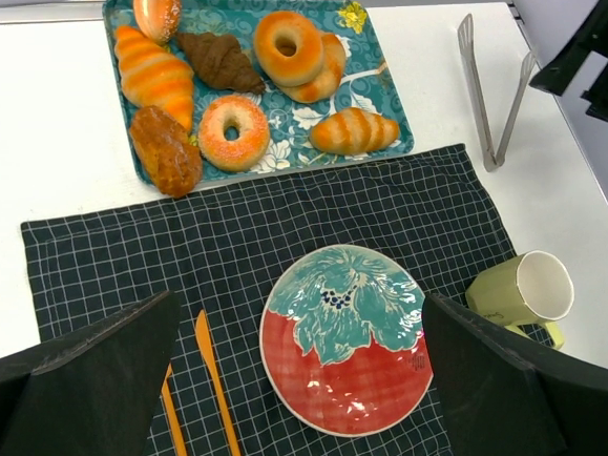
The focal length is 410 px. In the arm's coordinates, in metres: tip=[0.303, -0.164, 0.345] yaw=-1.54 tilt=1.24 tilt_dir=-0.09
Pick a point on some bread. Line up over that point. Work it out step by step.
Bread: pixel (171, 162)
Going straight down, the gripper lands at: (216, 362)
Gap right in the image ≈ -0.069 m
Gap up in the image ≈ 0.203 m
Image right, in the arm's axes = (cos(yaw), sin(yaw)) = (cos(-1.54), sin(-1.54)) = (0.031, -1.000)
Image up, in the arm's axes = (-sin(yaw), cos(yaw)) = (1.000, 0.031)
Move = gap right × image right + gap up × image up = -0.069 × (0.031, -1.000) + 0.203 × (1.000, 0.031) = (0.201, 0.075) m
Target = tip + move = (0.303, -0.164) + (0.201, 0.075) = (0.504, -0.089) m
Distance to move = √(0.201² + 0.075²) = 0.215 m
Lined up before the move (within 0.02 m)? 0.215 ≥ 0.02, so no
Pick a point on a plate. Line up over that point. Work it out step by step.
Plate: pixel (347, 361)
Going straight down, the gripper lands at: (216, 362)
Gap right in the image ≈ 0.147 m
Gap up in the image ≈ 0.004 m
Image right, in the arm's axes = (cos(yaw), sin(yaw)) = (cos(-1.54), sin(-1.54)) = (0.031, -1.000)
Image up, in the arm's axes = (-sin(yaw), cos(yaw)) = (1.000, 0.031)
Move = gap right × image right + gap up × image up = 0.147 × (0.031, -1.000) + 0.004 × (1.000, 0.031) = (0.009, -0.147) m
Target = tip + move = (0.303, -0.164) + (0.009, -0.147) = (0.312, -0.311) m
Distance to move = √(0.009² + (-0.147)²) = 0.147 m
Lined up before the move (within 0.02 m)? 0.147 ≥ 0.02, so no
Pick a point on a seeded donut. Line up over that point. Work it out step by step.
Seeded donut: pixel (232, 110)
Going straight down, the gripper lands at: (216, 362)
Gap right in the image ≈ -0.009 m, after correcting for the viewing angle (in raw pixels, the point is right of the landing spot)
Gap up in the image ≈ 0.289 m
Image right, in the arm's axes = (cos(yaw), sin(yaw)) = (cos(-1.54), sin(-1.54)) = (0.031, -1.000)
Image up, in the arm's axes = (-sin(yaw), cos(yaw)) = (1.000, 0.031)
Move = gap right × image right + gap up × image up = -0.009 × (0.031, -1.000) + 0.289 × (1.000, 0.031) = (0.289, 0.018) m
Target = tip + move = (0.303, -0.164) + (0.289, 0.018) = (0.592, -0.146) m
Distance to move = √(0.289² + 0.018²) = 0.290 m
Lined up before the move (within 0.02 m)? 0.290 ≥ 0.02, so no
